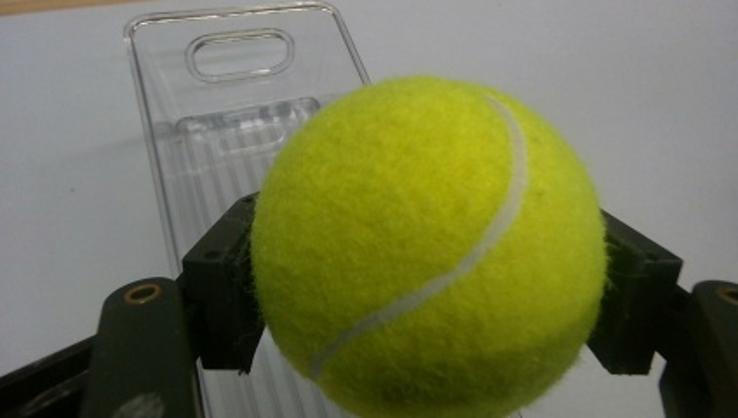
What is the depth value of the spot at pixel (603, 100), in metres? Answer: ~0.322 metres
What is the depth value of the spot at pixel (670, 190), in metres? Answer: ~0.298 metres
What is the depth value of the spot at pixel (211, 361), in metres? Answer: ~0.076 metres
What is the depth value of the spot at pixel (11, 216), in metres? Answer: ~0.203 metres
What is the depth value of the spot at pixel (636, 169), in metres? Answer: ~0.299 metres
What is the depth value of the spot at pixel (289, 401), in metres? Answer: ~0.193 metres
